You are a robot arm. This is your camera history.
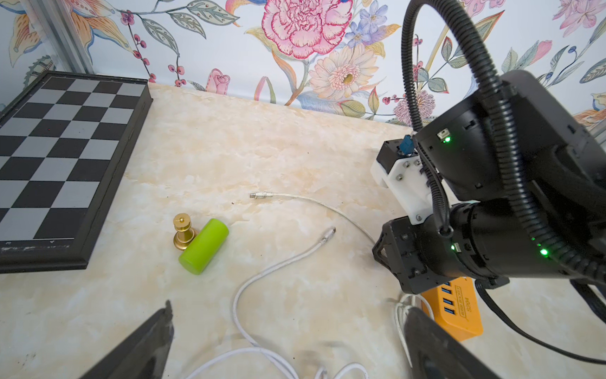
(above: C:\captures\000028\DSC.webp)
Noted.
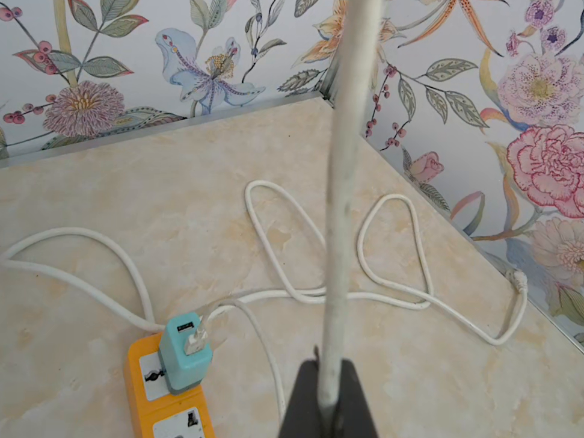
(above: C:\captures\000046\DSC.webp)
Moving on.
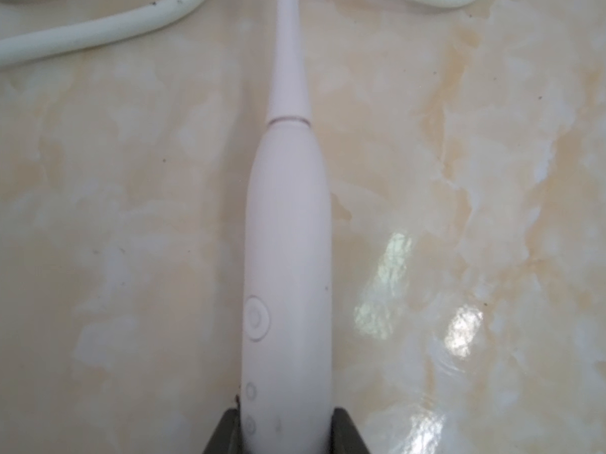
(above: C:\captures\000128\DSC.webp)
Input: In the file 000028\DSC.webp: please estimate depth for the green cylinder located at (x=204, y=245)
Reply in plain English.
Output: It's 26.2cm away.
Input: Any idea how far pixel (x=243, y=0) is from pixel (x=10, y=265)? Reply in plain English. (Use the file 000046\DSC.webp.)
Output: They're about 39.6cm apart.
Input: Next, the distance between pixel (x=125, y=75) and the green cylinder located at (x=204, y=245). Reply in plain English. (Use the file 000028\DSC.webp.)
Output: Just about 45.5cm.
